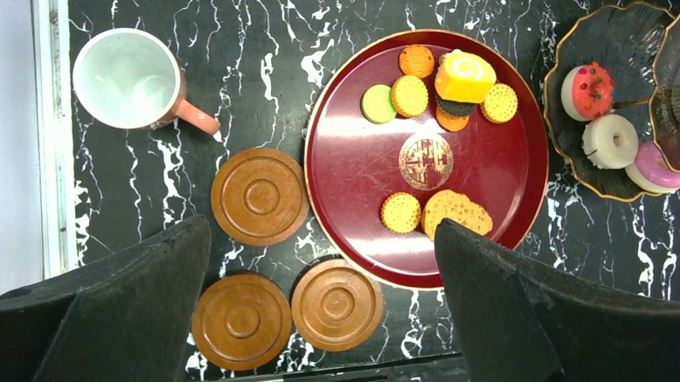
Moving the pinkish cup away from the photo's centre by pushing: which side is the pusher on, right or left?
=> right
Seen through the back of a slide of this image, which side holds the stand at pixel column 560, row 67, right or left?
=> left
